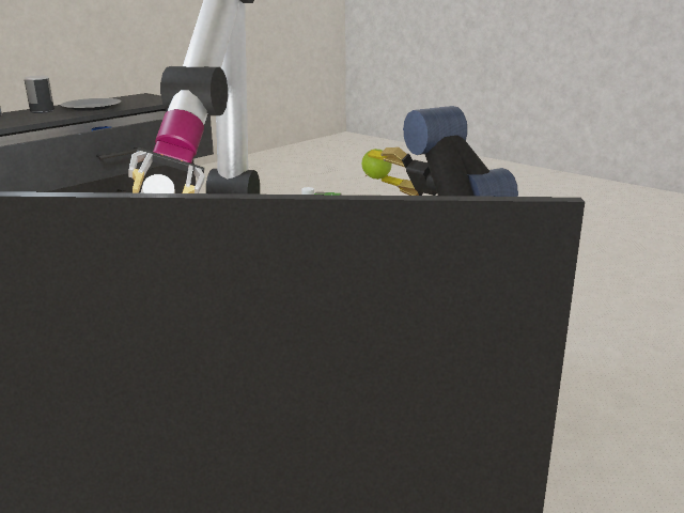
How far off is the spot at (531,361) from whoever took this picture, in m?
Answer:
Depth: 0.942 metres.
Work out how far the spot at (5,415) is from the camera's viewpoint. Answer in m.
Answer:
Roughly 1.036 metres from the viewpoint.
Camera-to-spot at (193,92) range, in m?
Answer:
Estimated at 1.180 metres.
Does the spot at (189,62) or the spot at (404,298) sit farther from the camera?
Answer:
The spot at (189,62) is the farther one.
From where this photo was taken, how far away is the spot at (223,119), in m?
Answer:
It's about 1.402 metres away.
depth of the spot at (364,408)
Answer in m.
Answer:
Depth: 0.989 metres.
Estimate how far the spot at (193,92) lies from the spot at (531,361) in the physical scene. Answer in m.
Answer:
Around 0.728 metres, point to point.
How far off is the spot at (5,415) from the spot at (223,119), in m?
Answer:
Somewhere around 0.704 metres.
